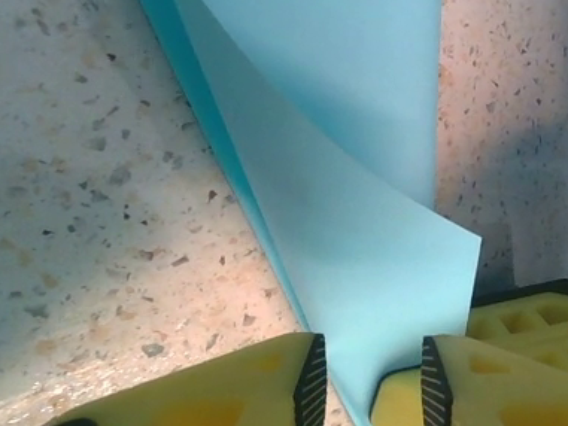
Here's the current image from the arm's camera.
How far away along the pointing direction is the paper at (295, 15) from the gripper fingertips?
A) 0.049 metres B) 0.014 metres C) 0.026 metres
A
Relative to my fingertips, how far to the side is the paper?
left: 0.017 metres
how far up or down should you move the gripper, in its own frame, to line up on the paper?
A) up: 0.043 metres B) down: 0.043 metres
A
